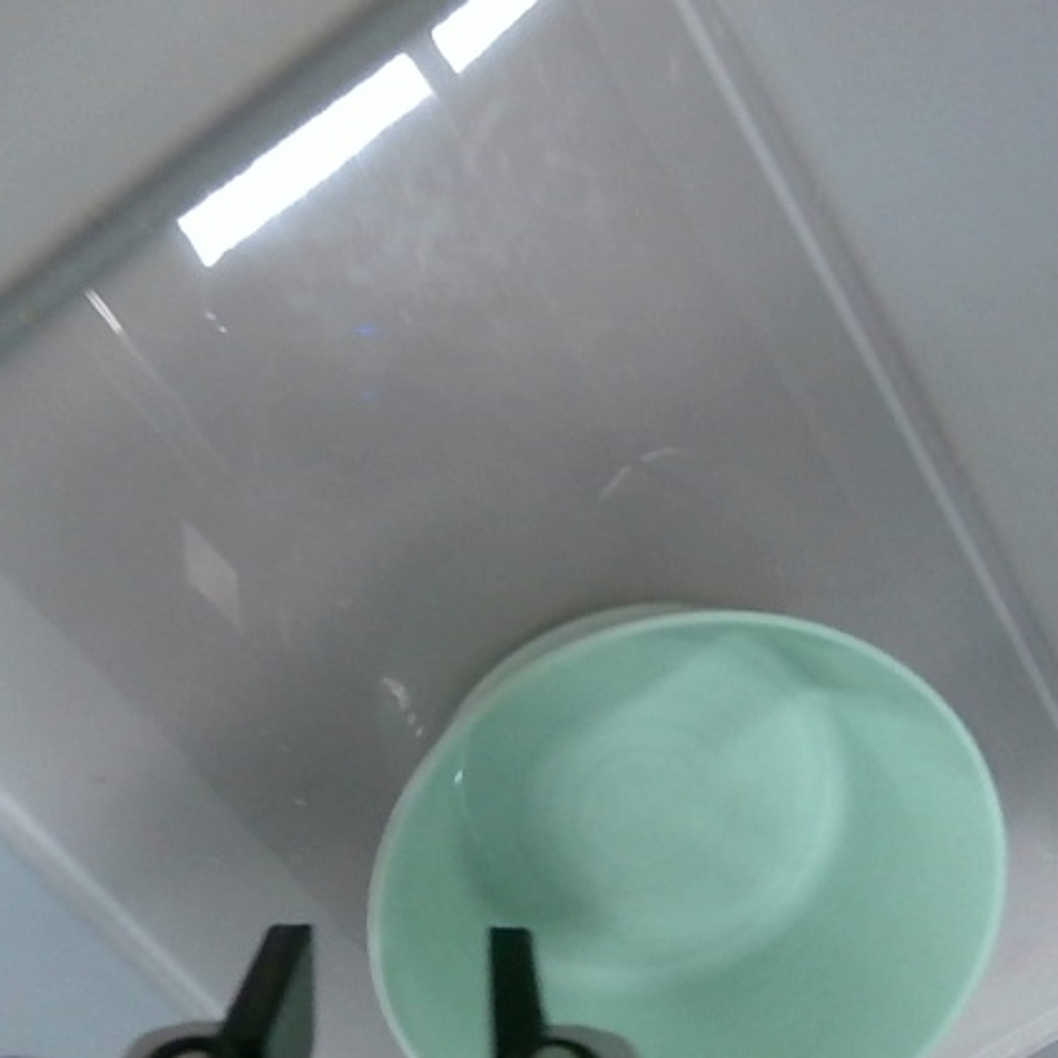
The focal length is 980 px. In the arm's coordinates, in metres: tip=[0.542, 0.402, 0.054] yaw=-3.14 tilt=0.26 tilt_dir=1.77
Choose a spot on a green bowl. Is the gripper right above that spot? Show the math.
Green bowl: at (717, 853)
Spot straight below the gripper: (399, 893)
Offset right in the image ≈ 0.075 m
Offset up in the image ≈ -0.018 m (measured in the arm's xy plane; from this camera angle, the point appears above the landing spot)
Image right, in the arm's axes = (cos(yaw), sin(yaw)) = (cos(-3.14), sin(-3.14)) = (-1.000, -0.002)
Image up, in the arm's axes = (-sin(yaw), cos(yaw)) = (0.002, -1.000)
Move = offset right × image right + offset up × image up = 0.075 × (-1.000, -0.002) + (-0.018) × (0.002, -1.000) = (-0.075, 0.018) m
New position = tip + move = (0.542, 0.402) + (-0.075, 0.018) = (0.467, 0.420) m
Length of the move = √((-0.075)² + 0.018²) = 0.077 m
Lined up (within 0.02 m)? 0.077 ≥ 0.02, so no
